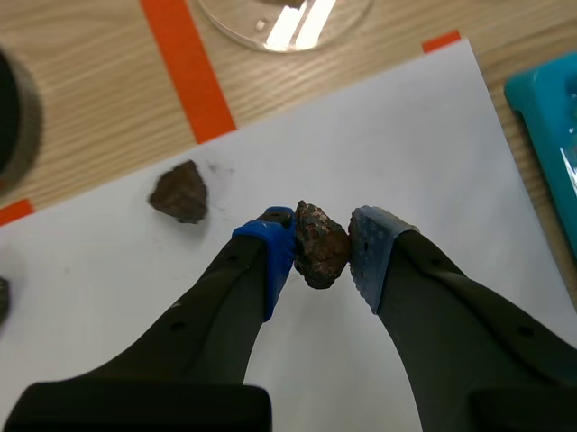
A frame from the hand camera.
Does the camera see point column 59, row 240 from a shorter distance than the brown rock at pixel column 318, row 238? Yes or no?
No
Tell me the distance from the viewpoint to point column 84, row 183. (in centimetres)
16.4 centimetres
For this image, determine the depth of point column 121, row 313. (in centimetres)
16.4 centimetres
